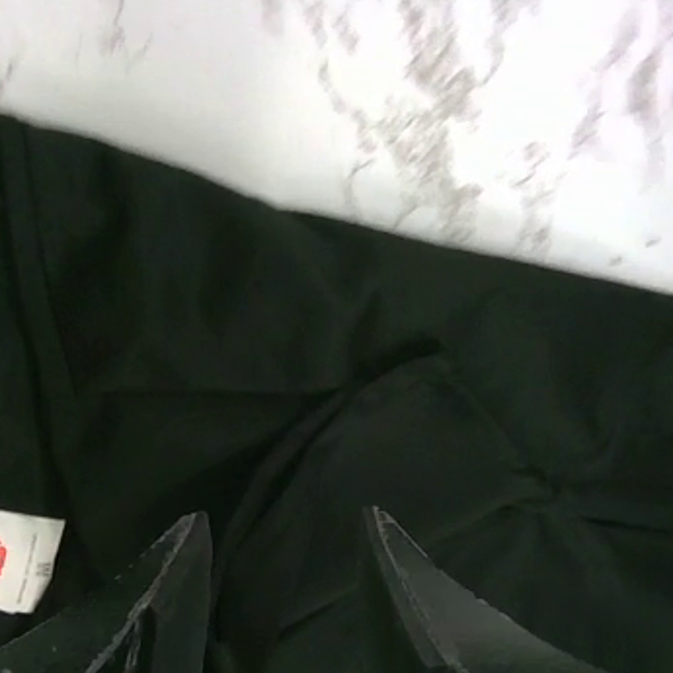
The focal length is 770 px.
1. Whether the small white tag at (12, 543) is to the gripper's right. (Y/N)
N
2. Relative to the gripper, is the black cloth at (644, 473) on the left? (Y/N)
N
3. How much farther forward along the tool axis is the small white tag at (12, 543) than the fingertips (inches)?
Looks like 1.7 inches.
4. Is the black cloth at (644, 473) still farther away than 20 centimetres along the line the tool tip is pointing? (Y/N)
N
